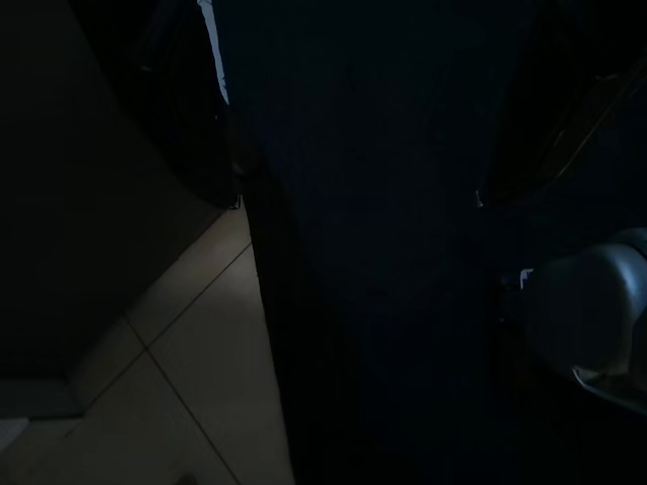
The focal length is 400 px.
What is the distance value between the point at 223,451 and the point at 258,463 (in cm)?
6.1

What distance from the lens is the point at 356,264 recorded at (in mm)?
646

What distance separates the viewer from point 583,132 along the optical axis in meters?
0.075

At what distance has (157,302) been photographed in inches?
29.03

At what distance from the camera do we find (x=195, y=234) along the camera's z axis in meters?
0.708

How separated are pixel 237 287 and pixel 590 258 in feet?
1.816

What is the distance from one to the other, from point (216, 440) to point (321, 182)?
1.494 feet

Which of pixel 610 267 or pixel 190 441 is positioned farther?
pixel 190 441

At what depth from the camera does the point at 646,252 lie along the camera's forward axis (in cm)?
22.4

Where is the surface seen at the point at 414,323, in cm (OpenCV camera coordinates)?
(13.4, 10.8, 58.8)

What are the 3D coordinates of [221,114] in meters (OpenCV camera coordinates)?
(-0.024, -0.032, 0.095)

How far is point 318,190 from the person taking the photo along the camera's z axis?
710mm

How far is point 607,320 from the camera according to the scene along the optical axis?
9.04 inches

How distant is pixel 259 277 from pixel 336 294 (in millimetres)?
142

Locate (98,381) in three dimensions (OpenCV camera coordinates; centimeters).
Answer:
(-41.1, 24.1, 72.9)

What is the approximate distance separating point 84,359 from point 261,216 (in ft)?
1.397

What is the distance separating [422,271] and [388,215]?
0.109 metres

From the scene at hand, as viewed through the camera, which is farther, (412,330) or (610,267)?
(412,330)

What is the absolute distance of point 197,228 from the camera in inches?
27.63

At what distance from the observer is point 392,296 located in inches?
24.09
